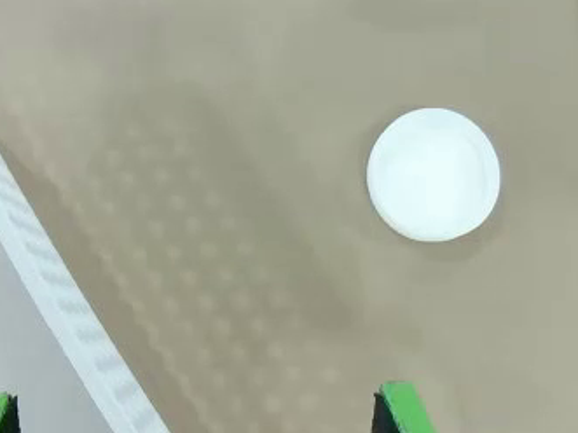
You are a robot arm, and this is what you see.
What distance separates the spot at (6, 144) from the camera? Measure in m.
about 0.255m
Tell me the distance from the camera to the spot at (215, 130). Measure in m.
about 0.260m
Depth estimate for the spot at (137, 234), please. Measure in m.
about 0.252m
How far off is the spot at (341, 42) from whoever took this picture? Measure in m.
about 0.269m
